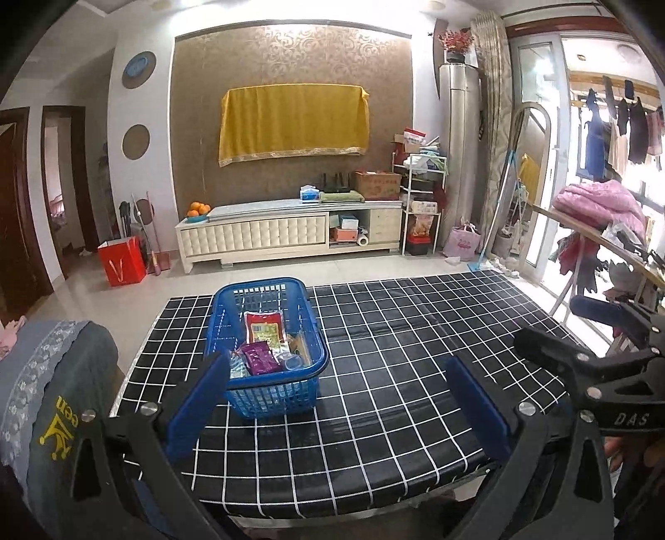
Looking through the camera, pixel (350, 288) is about 747 mm away.
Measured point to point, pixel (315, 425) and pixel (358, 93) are 2147 mm apart.
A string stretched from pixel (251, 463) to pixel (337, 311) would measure 422 mm.
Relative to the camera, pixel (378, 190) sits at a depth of 1878 mm.
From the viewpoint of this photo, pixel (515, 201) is 2172 mm away.
